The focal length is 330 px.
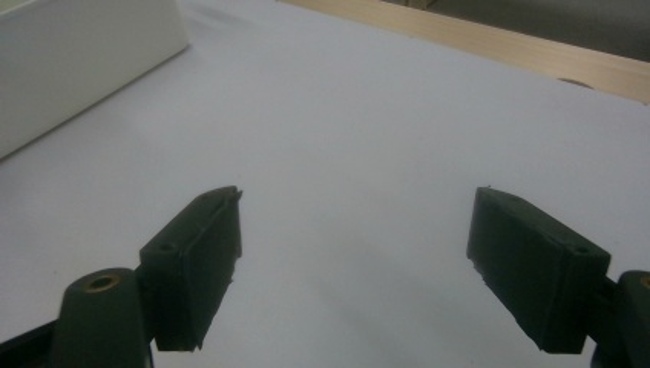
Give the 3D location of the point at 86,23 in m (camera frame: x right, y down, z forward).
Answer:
(-0.207, -0.141, 0.289)

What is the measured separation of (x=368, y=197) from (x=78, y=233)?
206mm

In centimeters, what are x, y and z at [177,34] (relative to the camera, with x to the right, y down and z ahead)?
(-15.8, -16.2, 35.6)

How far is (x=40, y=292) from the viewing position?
209 mm

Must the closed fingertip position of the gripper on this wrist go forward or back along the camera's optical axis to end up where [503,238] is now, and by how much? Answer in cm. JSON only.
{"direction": "back", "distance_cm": 2.8}

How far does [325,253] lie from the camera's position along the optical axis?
205mm

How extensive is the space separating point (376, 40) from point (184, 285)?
1.117 feet

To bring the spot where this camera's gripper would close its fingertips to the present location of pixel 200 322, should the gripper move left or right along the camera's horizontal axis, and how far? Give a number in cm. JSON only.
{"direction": "left", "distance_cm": 3.5}

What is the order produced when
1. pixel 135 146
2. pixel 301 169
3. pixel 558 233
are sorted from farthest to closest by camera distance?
pixel 135 146 > pixel 301 169 > pixel 558 233

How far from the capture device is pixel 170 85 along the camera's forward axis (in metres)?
0.336

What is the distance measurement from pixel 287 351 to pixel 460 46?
34.5 cm

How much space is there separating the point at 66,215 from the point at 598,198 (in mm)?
367

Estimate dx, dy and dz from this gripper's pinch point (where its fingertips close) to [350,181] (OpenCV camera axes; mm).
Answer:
(10, -10, 125)

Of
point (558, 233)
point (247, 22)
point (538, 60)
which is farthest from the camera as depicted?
point (247, 22)

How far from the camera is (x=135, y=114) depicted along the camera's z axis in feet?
1.023

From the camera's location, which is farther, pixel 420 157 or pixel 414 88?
pixel 414 88

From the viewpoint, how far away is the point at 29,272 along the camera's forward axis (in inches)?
8.60

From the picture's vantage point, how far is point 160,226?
0.231m

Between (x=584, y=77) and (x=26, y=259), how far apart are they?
0.473 meters

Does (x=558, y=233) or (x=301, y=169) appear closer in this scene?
(x=558, y=233)

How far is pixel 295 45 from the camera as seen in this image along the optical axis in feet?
1.178

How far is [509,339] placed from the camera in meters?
0.166

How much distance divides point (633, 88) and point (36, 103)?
51.9 centimetres

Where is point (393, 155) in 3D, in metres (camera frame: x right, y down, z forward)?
(0.052, -0.022, 0.247)

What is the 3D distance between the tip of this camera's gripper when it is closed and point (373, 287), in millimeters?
94

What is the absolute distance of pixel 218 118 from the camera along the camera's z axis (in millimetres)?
295

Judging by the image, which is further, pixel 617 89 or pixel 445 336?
pixel 617 89
